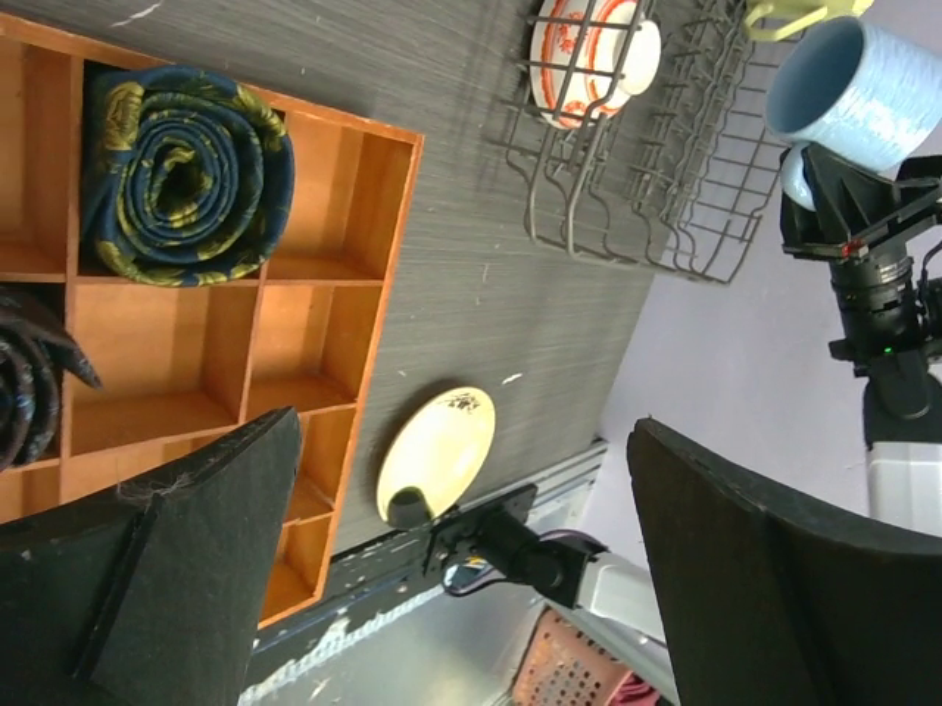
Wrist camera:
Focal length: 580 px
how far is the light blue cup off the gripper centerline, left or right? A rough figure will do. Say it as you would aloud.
Twenty-seven centimetres right
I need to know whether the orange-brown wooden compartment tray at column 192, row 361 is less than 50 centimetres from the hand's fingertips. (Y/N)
Y
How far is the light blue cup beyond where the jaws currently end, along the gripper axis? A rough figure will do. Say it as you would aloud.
Thirty-two centimetres
